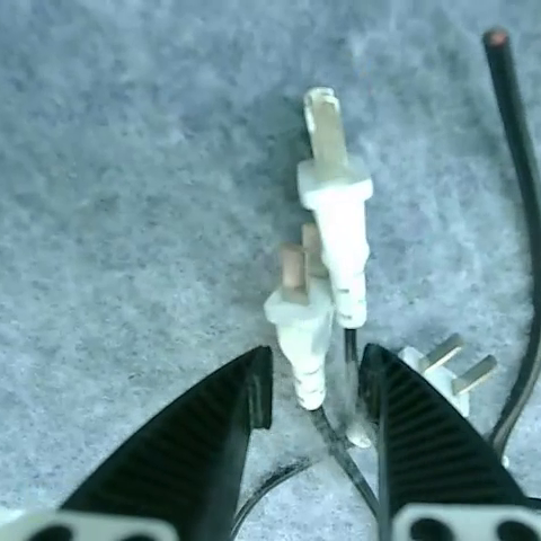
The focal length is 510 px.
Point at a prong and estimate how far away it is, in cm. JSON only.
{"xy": [485, 366], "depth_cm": 14.8}
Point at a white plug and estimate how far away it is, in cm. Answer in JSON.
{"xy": [335, 180], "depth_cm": 10.6}
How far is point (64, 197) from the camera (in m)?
0.13
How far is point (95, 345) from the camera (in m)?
0.16
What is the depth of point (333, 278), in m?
0.12
